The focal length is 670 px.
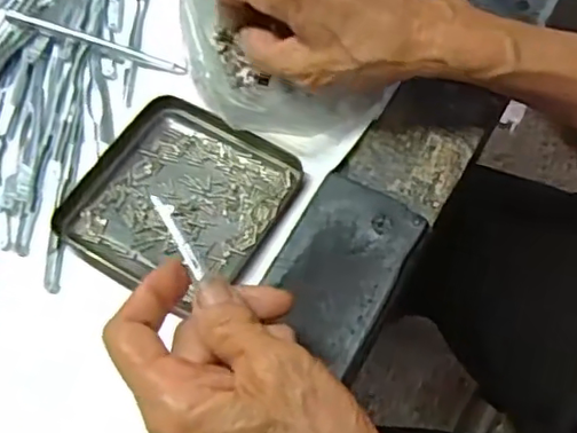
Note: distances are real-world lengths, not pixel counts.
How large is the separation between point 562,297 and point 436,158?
16.5 cm

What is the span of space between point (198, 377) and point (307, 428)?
0.133ft

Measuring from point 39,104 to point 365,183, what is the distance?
0.184 metres

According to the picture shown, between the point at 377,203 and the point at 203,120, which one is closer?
the point at 377,203

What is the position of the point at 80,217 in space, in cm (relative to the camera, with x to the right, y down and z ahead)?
(-10.4, 0.0, 34.4)

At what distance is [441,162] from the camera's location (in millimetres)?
352

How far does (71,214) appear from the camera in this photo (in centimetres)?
34.4

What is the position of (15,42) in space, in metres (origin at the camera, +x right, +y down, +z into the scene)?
(-0.153, -0.098, 0.387)

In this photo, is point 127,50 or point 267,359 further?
point 127,50

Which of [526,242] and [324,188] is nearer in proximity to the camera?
[324,188]

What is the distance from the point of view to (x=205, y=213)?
13.61 inches

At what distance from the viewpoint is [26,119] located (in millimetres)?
371

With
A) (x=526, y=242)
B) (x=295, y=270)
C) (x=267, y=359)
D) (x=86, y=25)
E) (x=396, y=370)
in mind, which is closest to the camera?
(x=267, y=359)

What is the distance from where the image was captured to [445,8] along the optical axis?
0.320m

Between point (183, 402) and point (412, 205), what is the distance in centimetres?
17.1

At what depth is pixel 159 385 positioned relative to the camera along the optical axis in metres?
0.223

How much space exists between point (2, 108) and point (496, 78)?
259 millimetres

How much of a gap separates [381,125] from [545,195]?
202 mm

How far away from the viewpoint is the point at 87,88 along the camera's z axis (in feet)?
1.256

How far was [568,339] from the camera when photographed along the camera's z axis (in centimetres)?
44.3

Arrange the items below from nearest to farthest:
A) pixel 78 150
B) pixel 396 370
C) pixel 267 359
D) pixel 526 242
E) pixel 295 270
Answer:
pixel 267 359 < pixel 295 270 < pixel 78 150 < pixel 526 242 < pixel 396 370

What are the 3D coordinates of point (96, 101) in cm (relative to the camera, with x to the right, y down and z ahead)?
(-10.6, -6.4, 37.9)

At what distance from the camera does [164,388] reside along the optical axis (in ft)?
0.728
